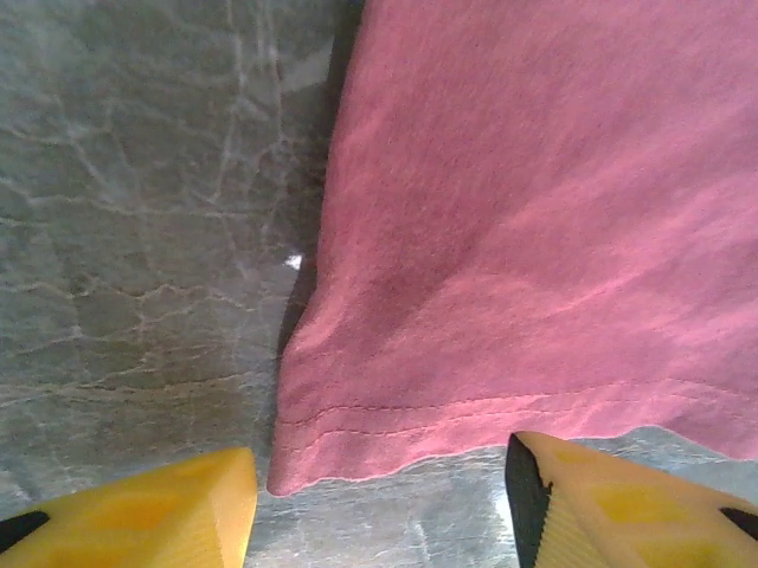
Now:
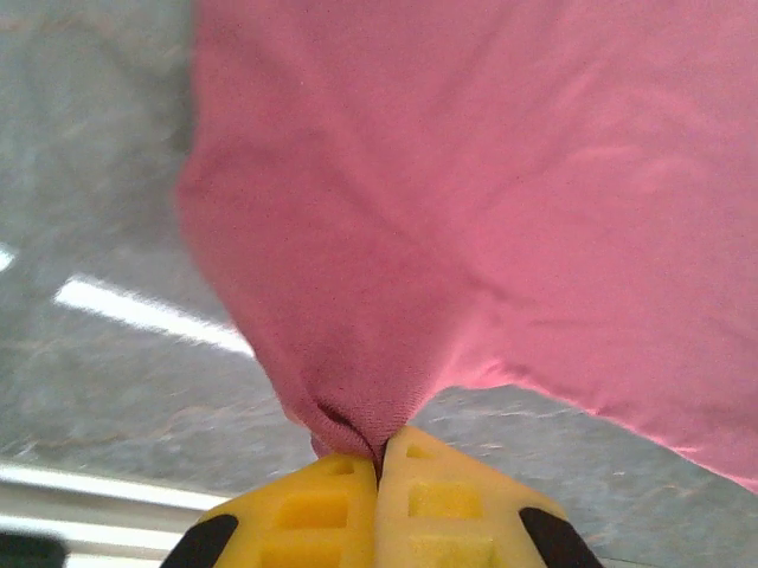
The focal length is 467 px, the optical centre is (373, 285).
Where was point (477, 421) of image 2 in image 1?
[682, 471]
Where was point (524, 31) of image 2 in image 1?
out of view
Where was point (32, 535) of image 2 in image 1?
out of view
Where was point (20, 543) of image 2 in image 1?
out of view
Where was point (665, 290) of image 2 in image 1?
out of view
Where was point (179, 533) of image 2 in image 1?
out of view
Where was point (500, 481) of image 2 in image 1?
on the gripper
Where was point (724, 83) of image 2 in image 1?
out of view
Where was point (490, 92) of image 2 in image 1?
out of view
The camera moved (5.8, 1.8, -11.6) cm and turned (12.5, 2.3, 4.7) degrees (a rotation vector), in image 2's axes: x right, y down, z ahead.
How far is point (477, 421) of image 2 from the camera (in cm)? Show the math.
Same point in image 1: (682, 471)
Lens distortion: small
With the camera's turn undone = (682, 471) rotated by (-12.5, -2.3, -4.7) degrees = (708, 566)
Parallax in x = 708 − 477 = 231 px
Pixels from centre = 708 − 373 = 335 px
Depth = (focal length × move right − pixels from centre × move ahead) / parallax = (467 × 5.8 − 335 × (-11.6)) / 231 = (2708.6 − (-3886)) / 231 = 6594.6 / 231 = 28.5 cm
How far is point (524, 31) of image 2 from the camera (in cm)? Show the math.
Same point in image 1: out of view, so can't triangulate
Depth by eye ≈ 20.5 cm
